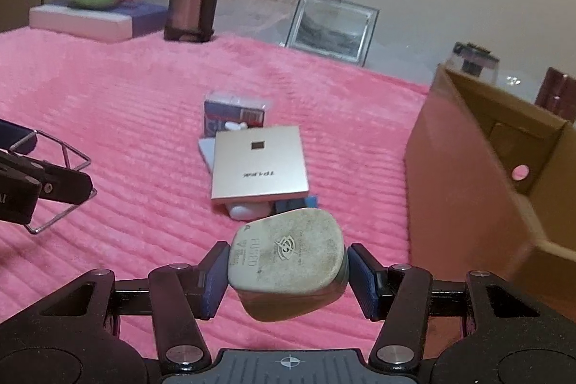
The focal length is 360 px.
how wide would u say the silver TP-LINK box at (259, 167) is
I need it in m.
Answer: 0.085 m
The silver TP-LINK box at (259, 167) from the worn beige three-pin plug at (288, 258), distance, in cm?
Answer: 21.2 cm
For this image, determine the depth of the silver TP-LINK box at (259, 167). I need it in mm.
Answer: 334 mm
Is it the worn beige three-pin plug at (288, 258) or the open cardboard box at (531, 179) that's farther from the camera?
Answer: the open cardboard box
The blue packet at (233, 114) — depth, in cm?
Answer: 41.8 cm
